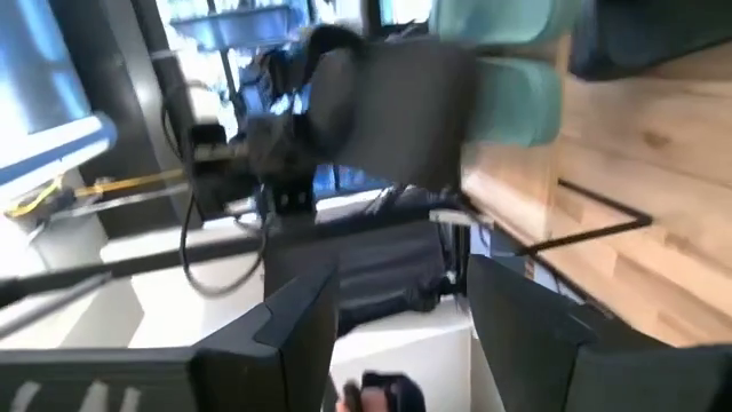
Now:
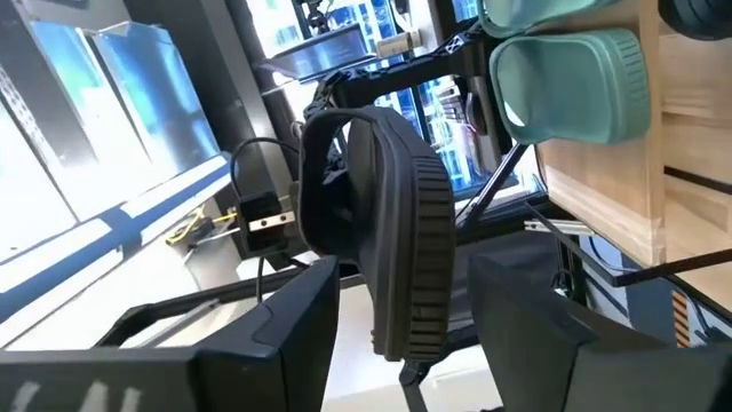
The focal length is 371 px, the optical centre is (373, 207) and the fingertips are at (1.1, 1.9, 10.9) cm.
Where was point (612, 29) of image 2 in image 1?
[536, 61]
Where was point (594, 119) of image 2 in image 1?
[523, 124]
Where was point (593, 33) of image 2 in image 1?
[523, 62]
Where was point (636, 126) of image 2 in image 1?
[548, 134]
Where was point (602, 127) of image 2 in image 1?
[528, 130]
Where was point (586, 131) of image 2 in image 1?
[515, 131]
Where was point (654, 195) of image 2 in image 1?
[551, 188]
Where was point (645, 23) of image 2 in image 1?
[559, 61]
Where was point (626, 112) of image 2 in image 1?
[545, 123]
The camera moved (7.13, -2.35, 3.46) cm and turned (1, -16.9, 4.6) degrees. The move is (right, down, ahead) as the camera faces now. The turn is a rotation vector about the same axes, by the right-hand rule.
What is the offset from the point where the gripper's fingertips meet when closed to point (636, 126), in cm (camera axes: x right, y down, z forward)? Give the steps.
In image 1: (548, 134)
Lens distortion: small
With the camera's turn undone = (548, 134) rotated by (-1, 16.9, -4.6) degrees = (699, 104)
Shift in x = 699 - 636 = 63 px
Pixels from centre = 699 - 373 = 326 px
Depth = (focal length * move right - pixels from centre * move ahead) / shift = (371 * 7.13 - 326 * 3.46) / 63 = (2645.23 - 1127.96) / 63 = 1517.27 / 63 = 24.1 cm
Right of the camera ~ 17.3 cm
Down from the camera ~ -5.3 cm
Offset = (right, down, depth) - fingertips = (17.3, -5.3, 24.1) - (1.1, 1.9, 10.9) = (16.2, -7.2, 13.2) cm
Would the fingertips close on that exact spot? no
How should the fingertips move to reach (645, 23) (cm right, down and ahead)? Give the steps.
In image 1: (559, 61)
Lens distortion: small
With the camera's turn undone = (559, 61) rotated by (-1, 16.9, -4.6) degrees = (706, 14)
Shift in x = 706 - 645 = 61 px
Pixels from centre = 706 - 373 = 333 px
Depth = (focal length * move right - pixels from centre * move ahead) / shift = (371 * 7.13 - 333 * 3.46) / 61 = (2645.23 - 1152.18) / 61 = 1493.05 / 61 = 24.5 cm
Right of the camera ~ 18.2 cm
Down from the camera ~ -12.2 cm
Offset = (right, down, depth) - fingertips = (18.2, -12.2, 24.5) - (1.1, 1.9, 10.9) = (17.1, -14.1, 13.6) cm
Would the fingertips close on that exact spot? no
